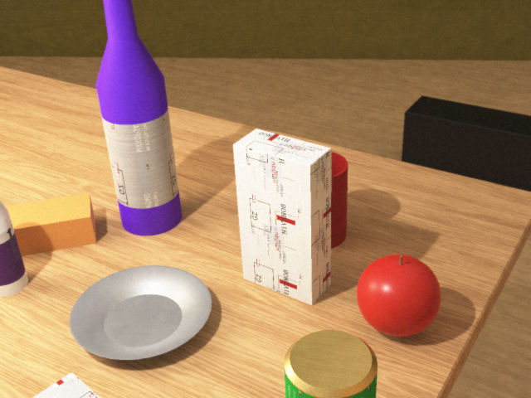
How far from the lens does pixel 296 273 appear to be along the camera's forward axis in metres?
0.709

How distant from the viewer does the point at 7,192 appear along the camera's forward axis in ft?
3.102

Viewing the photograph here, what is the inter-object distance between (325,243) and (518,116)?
218.0 cm

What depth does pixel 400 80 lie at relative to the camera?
11.846 ft

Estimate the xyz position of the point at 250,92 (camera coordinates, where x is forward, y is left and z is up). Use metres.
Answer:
(3.561, 0.079, 0.550)

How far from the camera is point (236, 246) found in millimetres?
815

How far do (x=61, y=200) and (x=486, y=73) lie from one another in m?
3.194

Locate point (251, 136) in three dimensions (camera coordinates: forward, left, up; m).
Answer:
(0.686, 0.014, 0.062)

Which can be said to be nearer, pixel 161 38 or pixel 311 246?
pixel 311 246

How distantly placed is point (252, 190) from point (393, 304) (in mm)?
177

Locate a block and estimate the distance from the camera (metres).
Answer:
(53, 224), 0.806 metres

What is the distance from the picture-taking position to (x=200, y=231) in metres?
0.845

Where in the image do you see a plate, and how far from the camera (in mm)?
[140, 313], 716 mm

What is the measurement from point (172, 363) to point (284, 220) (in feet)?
0.575

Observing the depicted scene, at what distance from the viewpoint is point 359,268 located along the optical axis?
0.770 metres

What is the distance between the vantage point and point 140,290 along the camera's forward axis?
0.743m

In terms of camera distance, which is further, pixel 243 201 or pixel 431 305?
pixel 243 201

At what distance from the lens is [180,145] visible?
3.417 feet

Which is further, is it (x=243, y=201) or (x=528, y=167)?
(x=528, y=167)
